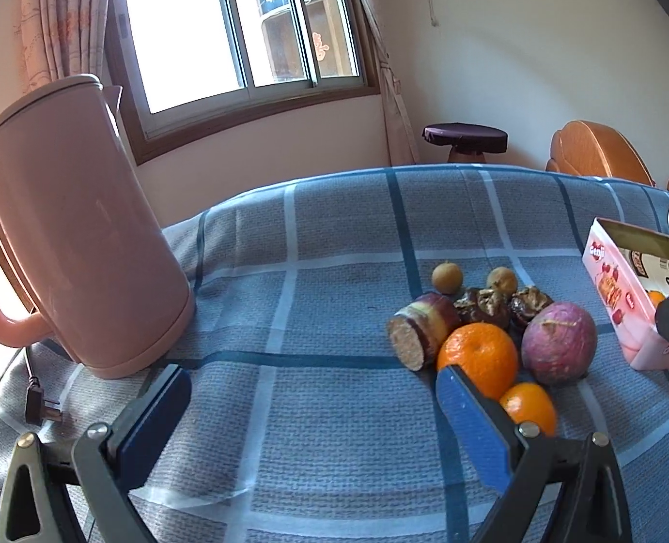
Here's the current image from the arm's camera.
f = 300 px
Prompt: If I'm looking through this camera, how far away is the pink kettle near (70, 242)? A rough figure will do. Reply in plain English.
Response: In this image, the depth of the pink kettle near (70, 242) is roughly 140 mm.

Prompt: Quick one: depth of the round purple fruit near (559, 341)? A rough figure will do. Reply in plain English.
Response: The round purple fruit near (559, 341) appears at a camera distance of 120 mm.

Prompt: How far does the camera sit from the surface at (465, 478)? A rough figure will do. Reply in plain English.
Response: The distance between the lens and the surface at (465, 478) is 108 mm.

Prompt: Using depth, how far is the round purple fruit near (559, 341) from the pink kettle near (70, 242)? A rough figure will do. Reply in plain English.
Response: The actual distance between the round purple fruit near (559, 341) and the pink kettle near (70, 242) is close to 302 mm.

